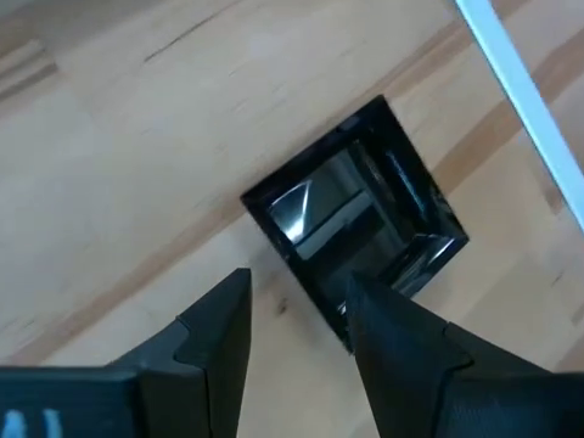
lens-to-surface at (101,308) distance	4.2 inches
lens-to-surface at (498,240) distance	6.5 inches
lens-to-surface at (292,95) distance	5.3 inches
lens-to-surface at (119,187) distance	4.4 inches
